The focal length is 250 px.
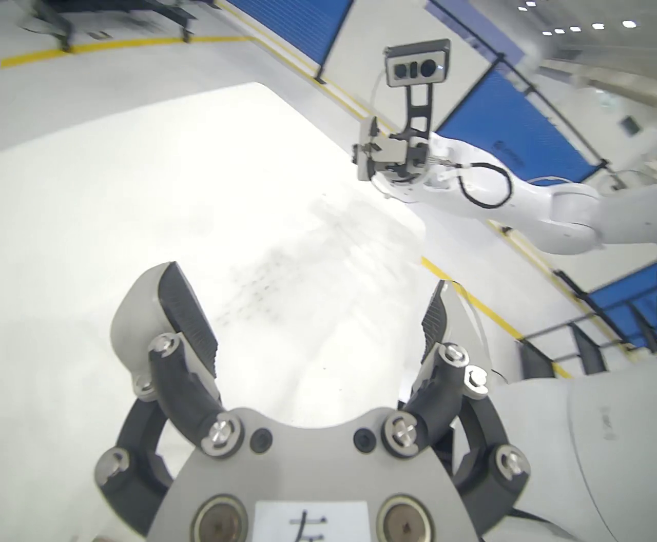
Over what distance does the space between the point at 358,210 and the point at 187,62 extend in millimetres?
2082

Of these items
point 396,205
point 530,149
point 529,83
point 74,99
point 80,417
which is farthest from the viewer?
point 530,149

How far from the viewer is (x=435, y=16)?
2.17 m

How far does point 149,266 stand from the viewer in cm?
27.5

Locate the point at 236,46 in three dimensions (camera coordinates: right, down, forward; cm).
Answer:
(-78.7, -215.8, 221.1)

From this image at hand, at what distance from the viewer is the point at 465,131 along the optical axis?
278.7 centimetres

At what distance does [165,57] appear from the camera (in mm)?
1596

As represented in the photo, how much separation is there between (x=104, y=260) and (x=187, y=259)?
8.2cm

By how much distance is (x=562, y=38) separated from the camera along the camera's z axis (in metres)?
3.30

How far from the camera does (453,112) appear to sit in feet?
8.85

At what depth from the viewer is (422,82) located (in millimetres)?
269

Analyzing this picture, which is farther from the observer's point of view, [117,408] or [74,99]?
[74,99]

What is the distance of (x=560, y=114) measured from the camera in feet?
7.56

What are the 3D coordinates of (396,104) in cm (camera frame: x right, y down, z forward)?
(91.1, -199.4, 282.9)

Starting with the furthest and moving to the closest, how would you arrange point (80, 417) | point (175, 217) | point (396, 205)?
point (396, 205), point (175, 217), point (80, 417)

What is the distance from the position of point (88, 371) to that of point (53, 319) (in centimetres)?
6.0

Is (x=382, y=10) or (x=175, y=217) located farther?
(x=382, y=10)

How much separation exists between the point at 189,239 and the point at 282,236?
0.14m

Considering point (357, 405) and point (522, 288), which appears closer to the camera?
point (357, 405)

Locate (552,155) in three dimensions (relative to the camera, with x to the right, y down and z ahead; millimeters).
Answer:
(2643, -1333, 2596)

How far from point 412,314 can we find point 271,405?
12.66 inches

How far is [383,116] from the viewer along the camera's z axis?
2.98 meters

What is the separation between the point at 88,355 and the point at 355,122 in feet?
10.36
